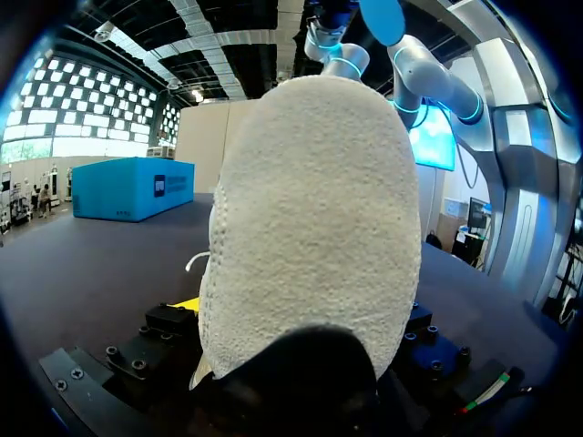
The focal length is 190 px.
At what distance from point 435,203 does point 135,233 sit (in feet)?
10.344

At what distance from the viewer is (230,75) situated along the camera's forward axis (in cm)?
413.6

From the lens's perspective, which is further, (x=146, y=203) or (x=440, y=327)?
(x=146, y=203)

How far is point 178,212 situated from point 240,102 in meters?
2.291

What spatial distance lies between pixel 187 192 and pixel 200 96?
6927 millimetres

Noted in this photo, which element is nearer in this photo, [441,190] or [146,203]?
[146,203]

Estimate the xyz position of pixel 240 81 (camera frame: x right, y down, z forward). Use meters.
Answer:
(-1.473, -4.252, 4.502)

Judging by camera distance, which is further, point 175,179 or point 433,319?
point 175,179

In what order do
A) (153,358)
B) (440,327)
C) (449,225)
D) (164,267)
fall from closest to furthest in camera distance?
1. (153,358)
2. (440,327)
3. (164,267)
4. (449,225)

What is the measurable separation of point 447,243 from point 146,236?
3079mm

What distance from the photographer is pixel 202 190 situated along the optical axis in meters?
2.387

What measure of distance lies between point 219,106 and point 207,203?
2228 mm

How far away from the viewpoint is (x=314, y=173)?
4.7cm

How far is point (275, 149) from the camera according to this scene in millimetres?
49

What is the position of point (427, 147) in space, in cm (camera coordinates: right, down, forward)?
(132.1, -73.1, 139.7)

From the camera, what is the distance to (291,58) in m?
3.778

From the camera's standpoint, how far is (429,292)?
0.165 meters

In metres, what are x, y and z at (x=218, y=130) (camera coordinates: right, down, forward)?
(-0.945, -1.216, 2.201)

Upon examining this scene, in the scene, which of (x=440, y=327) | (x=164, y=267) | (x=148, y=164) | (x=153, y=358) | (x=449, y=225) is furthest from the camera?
(x=449, y=225)

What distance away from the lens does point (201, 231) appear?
0.316 m

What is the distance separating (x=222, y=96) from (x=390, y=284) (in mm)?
7445

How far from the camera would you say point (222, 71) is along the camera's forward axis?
12.731ft

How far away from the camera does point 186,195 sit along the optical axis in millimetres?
589
